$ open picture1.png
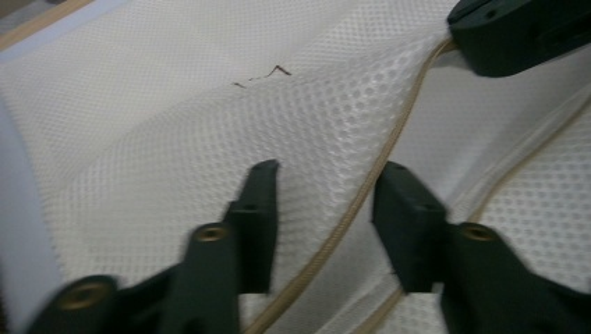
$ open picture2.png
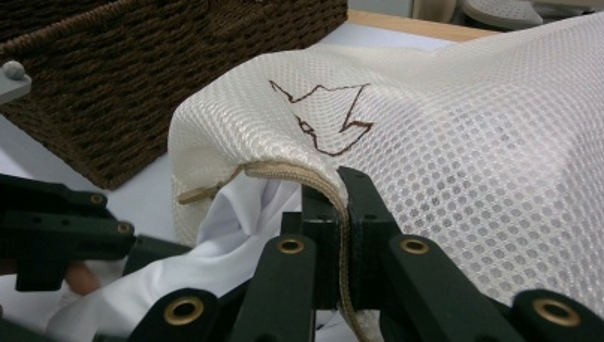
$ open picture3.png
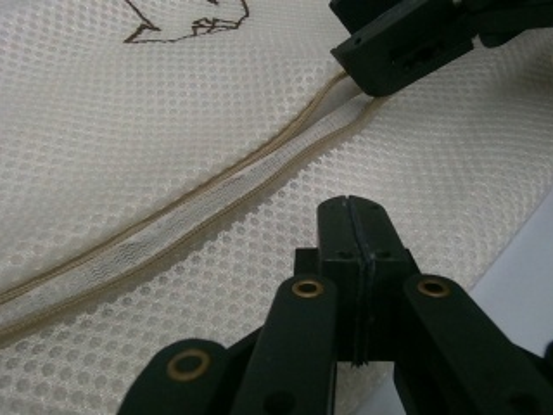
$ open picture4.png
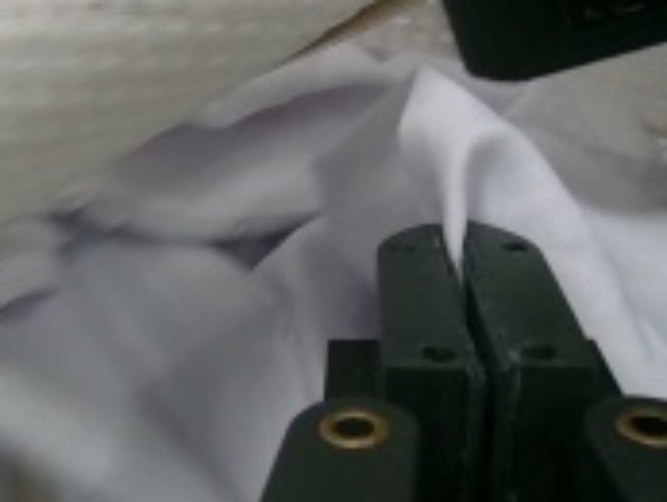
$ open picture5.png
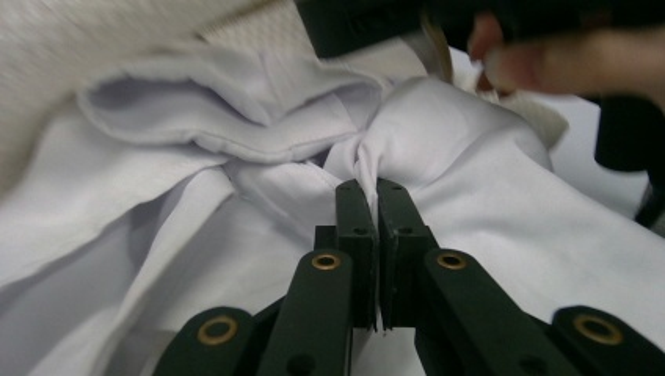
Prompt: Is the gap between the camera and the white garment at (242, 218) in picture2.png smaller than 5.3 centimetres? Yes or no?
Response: no

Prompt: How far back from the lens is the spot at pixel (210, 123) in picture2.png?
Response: 11 centimetres

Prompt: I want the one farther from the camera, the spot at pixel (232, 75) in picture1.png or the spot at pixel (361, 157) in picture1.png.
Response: the spot at pixel (232, 75) in picture1.png

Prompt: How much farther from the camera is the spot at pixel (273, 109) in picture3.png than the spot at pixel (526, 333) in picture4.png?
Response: 6 centimetres

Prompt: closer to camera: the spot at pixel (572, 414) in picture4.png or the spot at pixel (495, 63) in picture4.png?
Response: the spot at pixel (572, 414) in picture4.png

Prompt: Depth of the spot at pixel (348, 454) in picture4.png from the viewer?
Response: 7 centimetres

